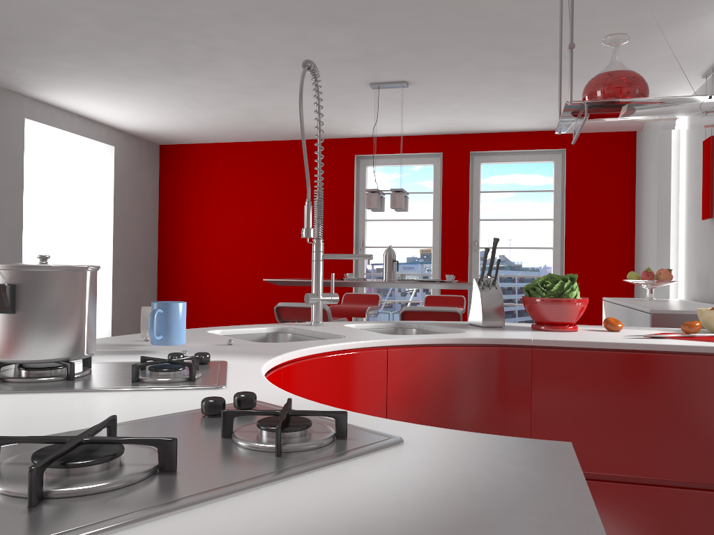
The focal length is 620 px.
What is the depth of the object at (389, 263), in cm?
499.6
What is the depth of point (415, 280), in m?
4.93
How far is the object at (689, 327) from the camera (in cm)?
214.1
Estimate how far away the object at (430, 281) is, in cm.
468.4
